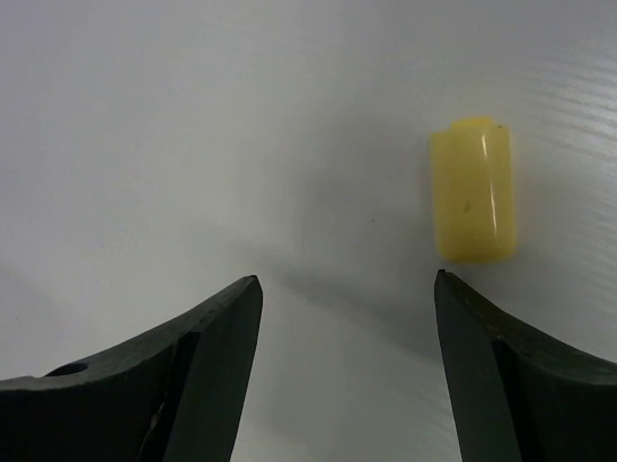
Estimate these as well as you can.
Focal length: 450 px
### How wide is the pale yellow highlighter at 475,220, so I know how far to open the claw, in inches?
0.9

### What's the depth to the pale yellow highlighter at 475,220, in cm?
12.9

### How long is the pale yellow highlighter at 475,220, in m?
0.043

